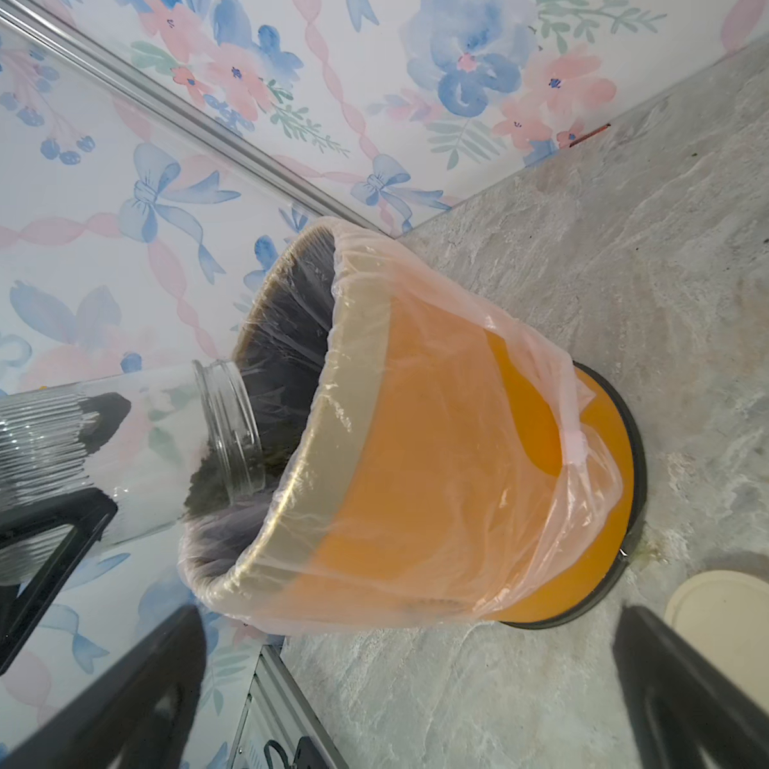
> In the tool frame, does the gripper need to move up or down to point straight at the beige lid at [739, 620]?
down
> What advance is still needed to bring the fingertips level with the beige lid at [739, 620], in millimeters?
110 millimeters
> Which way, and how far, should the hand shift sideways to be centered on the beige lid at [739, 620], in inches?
right: 7.4 inches
